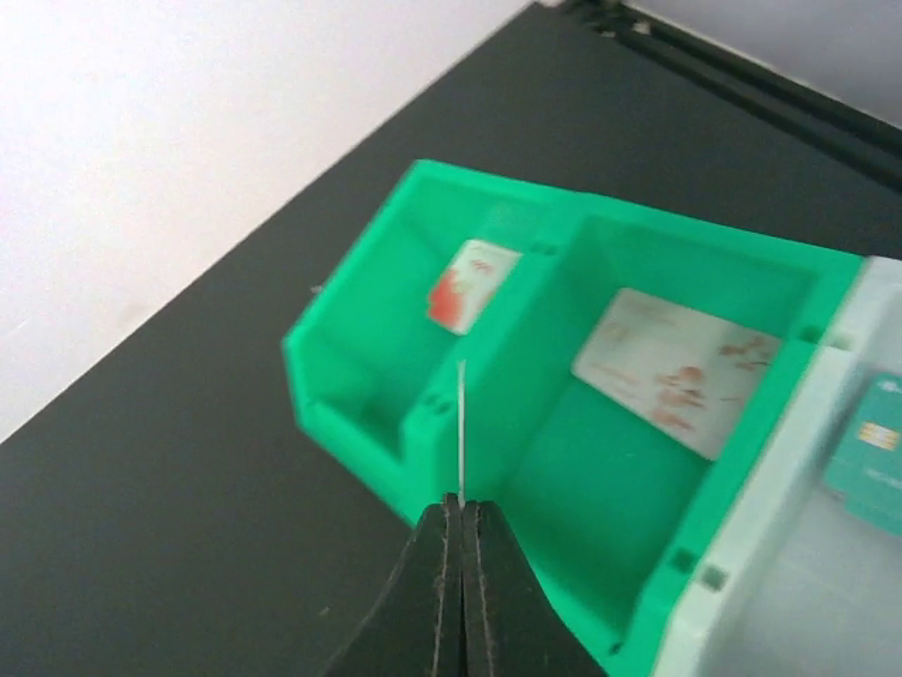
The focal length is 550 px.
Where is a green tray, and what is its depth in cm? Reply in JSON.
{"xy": [615, 511], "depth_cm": 26.5}
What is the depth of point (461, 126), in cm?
47.8
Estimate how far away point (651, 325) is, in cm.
28.8
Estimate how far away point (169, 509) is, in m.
0.42
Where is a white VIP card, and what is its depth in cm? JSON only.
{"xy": [678, 366], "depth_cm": 27.2}
